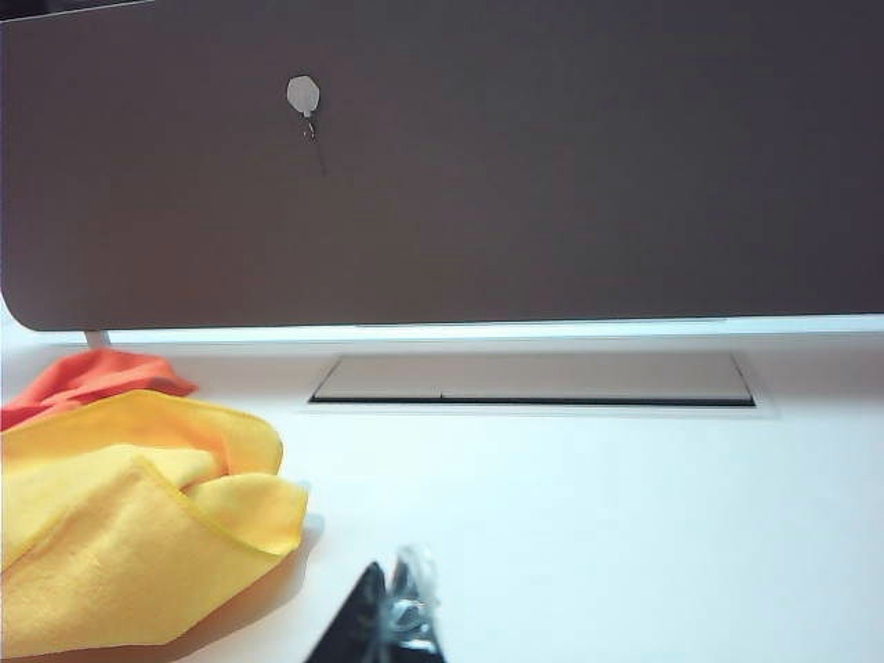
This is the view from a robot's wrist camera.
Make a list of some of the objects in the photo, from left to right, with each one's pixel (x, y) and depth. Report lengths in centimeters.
1. red cloth: [73, 381]; 60.0 cm
2. yellow cloth: [131, 517]; 31.8 cm
3. black monitor: [166, 163]; 62.1 cm

